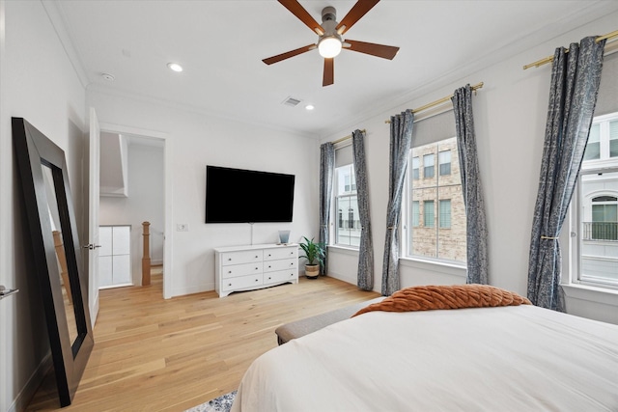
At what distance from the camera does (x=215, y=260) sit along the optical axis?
4012mm

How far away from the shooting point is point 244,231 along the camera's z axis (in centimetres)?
437

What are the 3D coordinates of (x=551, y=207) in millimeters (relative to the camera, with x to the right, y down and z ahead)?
(2023, 16, 2152)

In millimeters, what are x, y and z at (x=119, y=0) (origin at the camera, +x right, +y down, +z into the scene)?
(-1429, -1548, 1945)

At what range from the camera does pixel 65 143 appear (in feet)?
8.11

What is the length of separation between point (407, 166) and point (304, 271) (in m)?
2.67

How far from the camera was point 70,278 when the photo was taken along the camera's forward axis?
214 cm

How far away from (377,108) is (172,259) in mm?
3722

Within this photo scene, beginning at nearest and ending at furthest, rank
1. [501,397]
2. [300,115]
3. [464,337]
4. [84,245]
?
[501,397] < [464,337] < [84,245] < [300,115]

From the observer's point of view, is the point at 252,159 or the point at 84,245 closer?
the point at 84,245

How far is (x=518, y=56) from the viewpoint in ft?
8.11

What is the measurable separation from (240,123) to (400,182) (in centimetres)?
273

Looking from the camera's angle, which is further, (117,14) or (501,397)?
(117,14)

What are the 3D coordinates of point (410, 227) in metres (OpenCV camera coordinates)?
(1.42, 0.30, 3.59)

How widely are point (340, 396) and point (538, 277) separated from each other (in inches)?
92.0

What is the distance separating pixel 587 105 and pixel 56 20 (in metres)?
4.24

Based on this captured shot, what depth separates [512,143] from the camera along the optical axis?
2.49 m

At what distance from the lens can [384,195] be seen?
3820 mm

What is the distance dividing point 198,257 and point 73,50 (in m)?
2.76

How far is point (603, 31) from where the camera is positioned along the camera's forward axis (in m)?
2.00

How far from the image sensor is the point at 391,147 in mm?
3566

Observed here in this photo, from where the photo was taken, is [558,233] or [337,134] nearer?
[558,233]

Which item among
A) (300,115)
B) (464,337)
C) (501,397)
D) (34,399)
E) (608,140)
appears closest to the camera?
(501,397)
